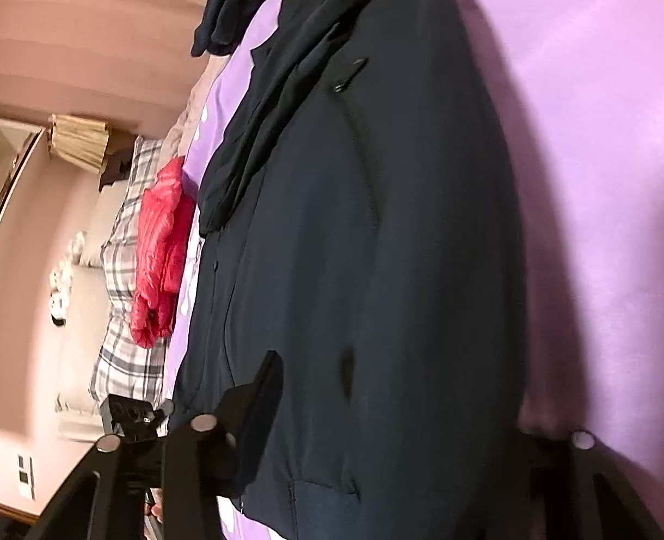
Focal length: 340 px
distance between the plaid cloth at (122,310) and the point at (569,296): 1.323 metres.
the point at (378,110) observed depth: 0.152 metres.
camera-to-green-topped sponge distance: Not in the image.
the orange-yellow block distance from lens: Not in this picture.
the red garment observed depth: 0.850 metres.
